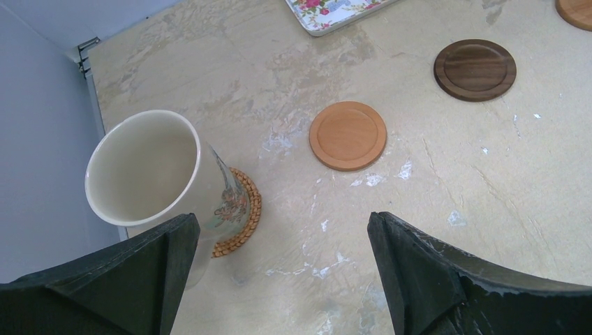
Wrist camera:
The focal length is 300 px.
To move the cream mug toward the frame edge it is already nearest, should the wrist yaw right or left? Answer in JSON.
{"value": "right"}
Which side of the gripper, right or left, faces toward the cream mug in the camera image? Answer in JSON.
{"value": "left"}
